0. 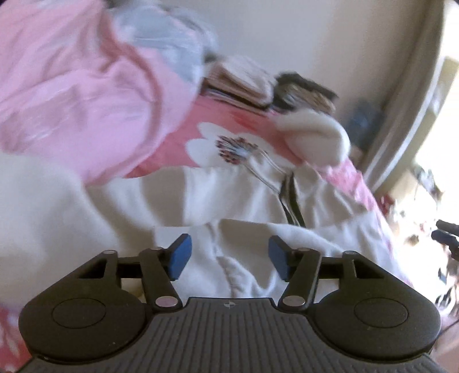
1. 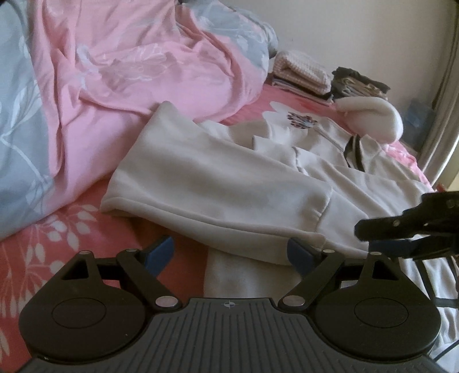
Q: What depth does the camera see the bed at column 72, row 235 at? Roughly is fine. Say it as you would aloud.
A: fifteen centimetres
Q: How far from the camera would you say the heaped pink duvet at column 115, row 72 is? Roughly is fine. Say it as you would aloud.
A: twenty-four centimetres
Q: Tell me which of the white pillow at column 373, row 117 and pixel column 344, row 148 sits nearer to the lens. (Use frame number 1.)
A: pixel column 344, row 148
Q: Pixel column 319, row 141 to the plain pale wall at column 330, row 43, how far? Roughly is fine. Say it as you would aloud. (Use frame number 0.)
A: one hundred thirty-eight centimetres
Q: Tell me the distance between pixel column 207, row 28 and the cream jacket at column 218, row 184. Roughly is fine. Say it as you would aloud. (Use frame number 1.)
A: forty-six centimetres
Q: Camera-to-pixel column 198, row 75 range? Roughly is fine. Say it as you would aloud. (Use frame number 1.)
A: thirty-five centimetres
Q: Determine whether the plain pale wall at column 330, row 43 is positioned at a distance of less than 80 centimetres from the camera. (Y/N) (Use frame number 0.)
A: N
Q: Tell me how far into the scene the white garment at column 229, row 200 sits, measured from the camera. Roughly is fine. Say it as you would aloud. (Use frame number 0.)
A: thirty-three centimetres
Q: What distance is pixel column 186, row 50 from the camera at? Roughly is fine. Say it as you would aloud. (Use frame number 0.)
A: forty-five centimetres
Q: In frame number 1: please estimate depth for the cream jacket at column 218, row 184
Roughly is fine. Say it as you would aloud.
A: twenty centimetres
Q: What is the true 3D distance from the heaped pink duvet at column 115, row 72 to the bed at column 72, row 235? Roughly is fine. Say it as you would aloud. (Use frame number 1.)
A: twenty-three centimetres
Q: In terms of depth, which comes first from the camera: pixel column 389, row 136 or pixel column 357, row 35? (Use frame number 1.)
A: pixel column 389, row 136
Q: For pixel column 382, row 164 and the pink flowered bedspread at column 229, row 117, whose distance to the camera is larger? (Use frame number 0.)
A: pixel column 382, row 164
